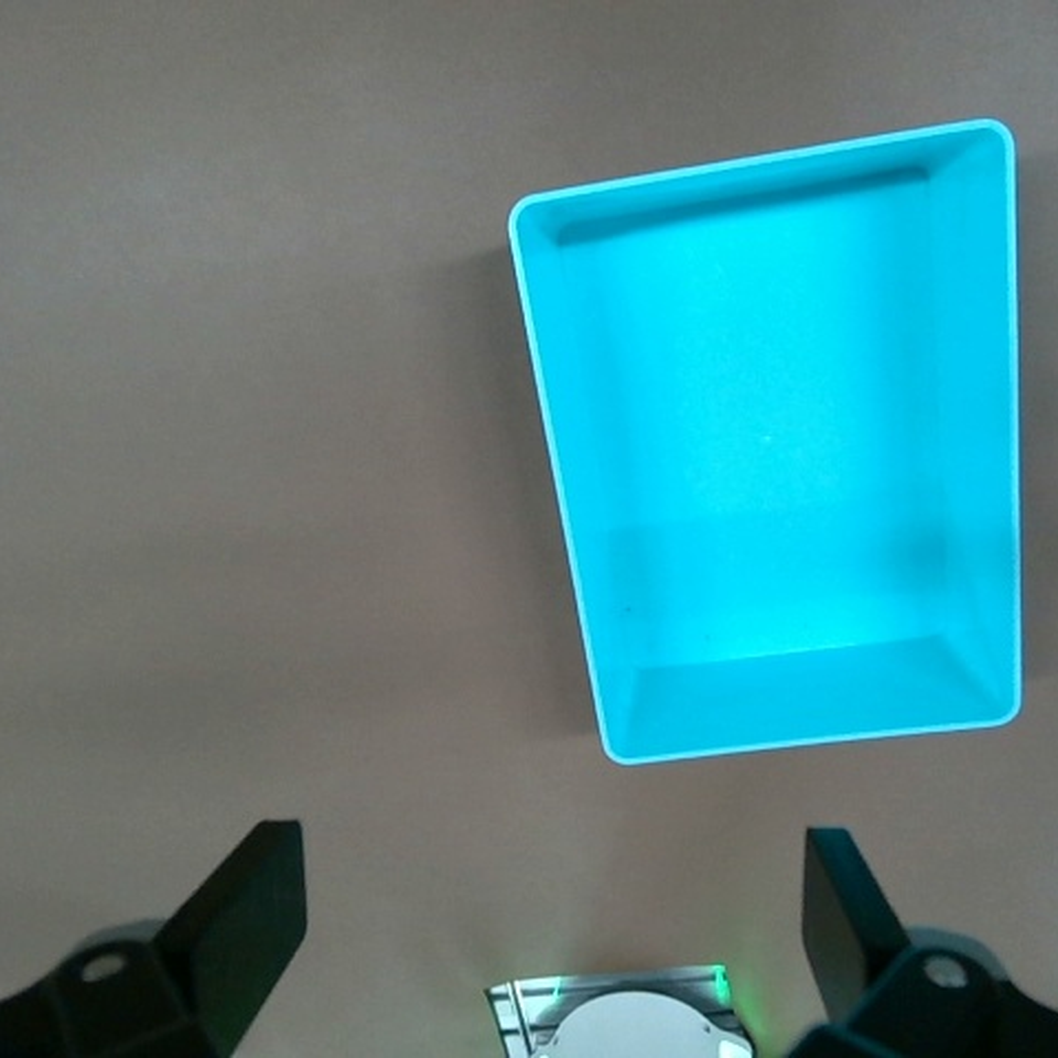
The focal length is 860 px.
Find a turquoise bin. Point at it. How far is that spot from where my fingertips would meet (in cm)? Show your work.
Where the fingertips would meet: at (561, 842), depth ~ 16.4 cm
Turquoise bin: at (776, 336), depth ~ 51.9 cm
Forward = object depth - fingertip depth = 51.9 - 16.4 = 35.5 cm
Right of the fingertips ~ 10.8 cm
Down from the fingertips ~ -17.9 cm
Straight-line distance = sqrt(forward**2 + right**2 + down**2) = sqrt(35.5**2 + 10.8**2 + (-17.9)**2) = 41.2 cm
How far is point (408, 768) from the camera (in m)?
0.632
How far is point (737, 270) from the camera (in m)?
0.509
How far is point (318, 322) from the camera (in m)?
0.531
